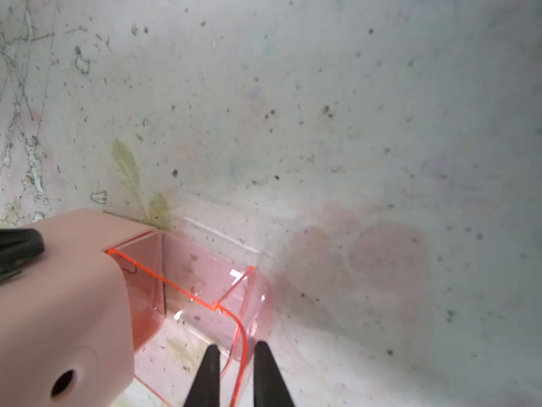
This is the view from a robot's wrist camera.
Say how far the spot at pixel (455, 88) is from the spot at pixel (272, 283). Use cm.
8.2

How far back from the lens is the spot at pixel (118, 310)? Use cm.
9.8

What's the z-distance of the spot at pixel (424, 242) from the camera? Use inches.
3.6

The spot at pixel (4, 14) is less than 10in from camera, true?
yes

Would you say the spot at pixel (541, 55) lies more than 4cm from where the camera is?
yes

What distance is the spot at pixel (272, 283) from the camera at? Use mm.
114

